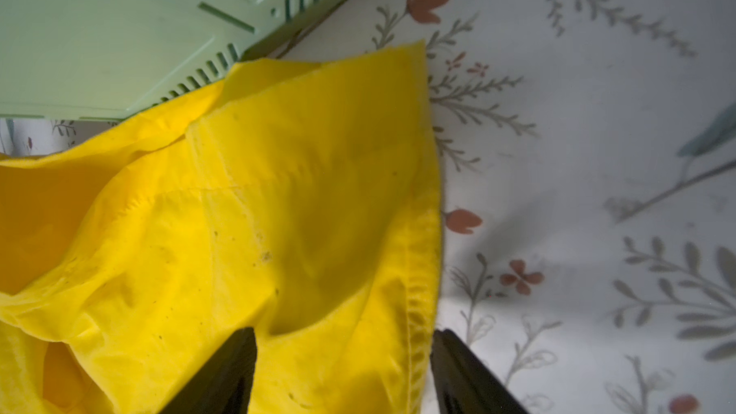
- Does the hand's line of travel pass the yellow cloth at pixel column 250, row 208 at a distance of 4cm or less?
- No
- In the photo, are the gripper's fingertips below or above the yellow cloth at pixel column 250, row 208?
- Below
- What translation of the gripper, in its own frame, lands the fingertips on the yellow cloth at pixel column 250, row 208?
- 3.2cm to the left / 4.2cm up / 1.5cm forward
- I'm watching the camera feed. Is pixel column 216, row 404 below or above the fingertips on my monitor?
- Below
